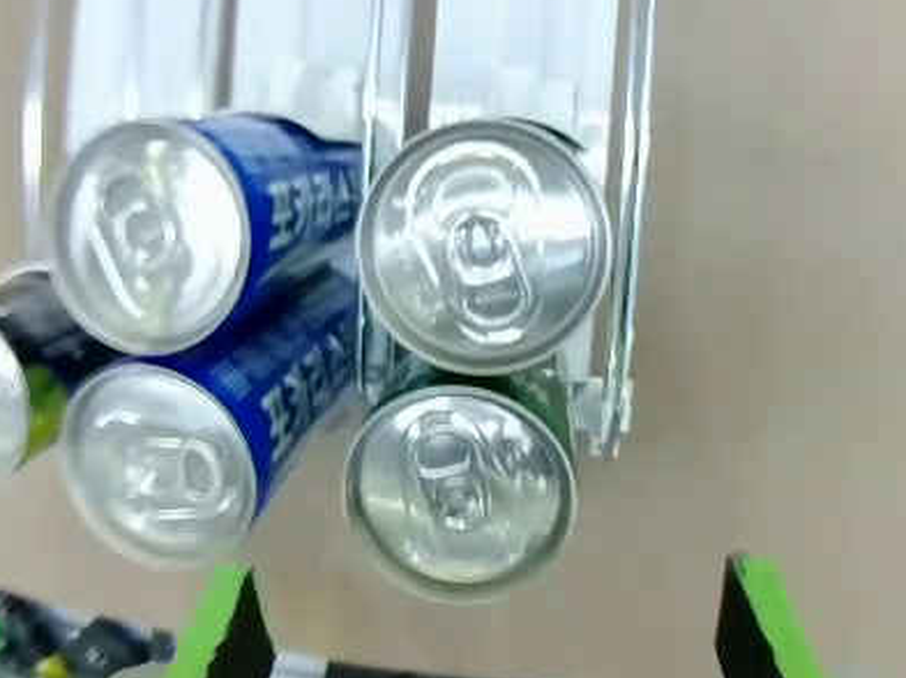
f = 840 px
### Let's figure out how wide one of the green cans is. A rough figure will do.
About 5 centimetres across.

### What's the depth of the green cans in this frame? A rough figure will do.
18 centimetres or so.

